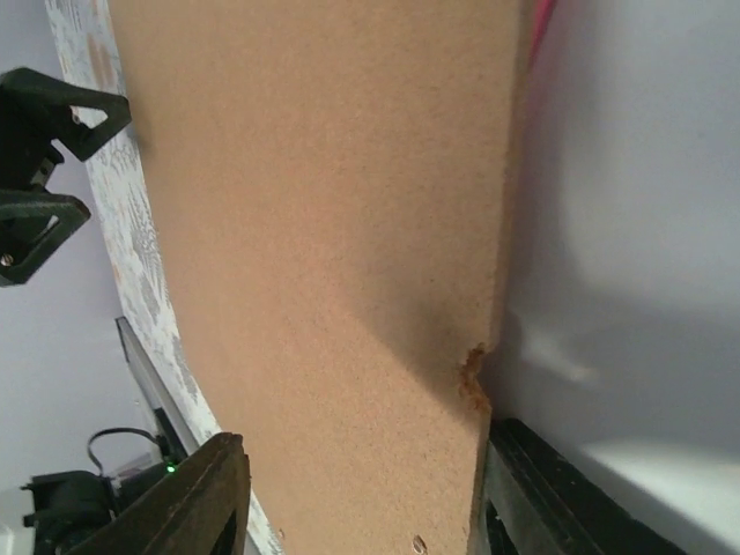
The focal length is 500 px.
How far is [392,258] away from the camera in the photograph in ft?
0.356

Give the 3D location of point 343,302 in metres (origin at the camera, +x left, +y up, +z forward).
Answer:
(0.007, -0.007, 0.132)

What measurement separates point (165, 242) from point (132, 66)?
108 millimetres

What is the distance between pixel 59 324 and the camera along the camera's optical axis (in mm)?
673

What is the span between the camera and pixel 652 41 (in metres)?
0.068

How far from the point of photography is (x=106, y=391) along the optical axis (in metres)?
0.756

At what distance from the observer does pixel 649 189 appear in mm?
73

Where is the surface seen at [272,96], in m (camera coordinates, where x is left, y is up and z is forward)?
(0.028, 0.051, 0.138)

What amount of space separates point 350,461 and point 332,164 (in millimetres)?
90

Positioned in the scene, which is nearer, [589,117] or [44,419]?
[589,117]

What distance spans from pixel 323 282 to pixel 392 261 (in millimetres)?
36

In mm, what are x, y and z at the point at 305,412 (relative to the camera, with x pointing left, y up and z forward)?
(23, -48, 175)

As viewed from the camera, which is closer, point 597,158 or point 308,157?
point 597,158

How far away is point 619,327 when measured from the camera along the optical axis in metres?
0.083

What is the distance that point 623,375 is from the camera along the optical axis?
0.085 m

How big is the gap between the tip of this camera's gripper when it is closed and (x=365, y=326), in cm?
3.8

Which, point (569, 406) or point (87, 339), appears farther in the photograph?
point (87, 339)

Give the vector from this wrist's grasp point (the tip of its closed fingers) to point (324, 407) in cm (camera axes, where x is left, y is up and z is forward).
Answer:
(1.3, -0.7, 6.5)

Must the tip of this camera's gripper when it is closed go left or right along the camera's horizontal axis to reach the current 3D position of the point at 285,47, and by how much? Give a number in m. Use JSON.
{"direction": "left", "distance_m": 0.020}

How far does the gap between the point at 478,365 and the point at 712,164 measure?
49 mm

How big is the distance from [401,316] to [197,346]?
24.7 cm

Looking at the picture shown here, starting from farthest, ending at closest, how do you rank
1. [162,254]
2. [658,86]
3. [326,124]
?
[162,254]
[326,124]
[658,86]

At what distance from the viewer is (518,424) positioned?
3.48 inches

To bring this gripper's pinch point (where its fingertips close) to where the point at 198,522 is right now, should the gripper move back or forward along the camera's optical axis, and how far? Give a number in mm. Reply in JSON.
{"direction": "back", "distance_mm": 30}

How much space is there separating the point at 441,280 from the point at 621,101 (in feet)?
0.138

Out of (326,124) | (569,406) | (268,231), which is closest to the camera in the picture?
(569,406)

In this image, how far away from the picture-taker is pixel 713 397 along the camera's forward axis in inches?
2.92
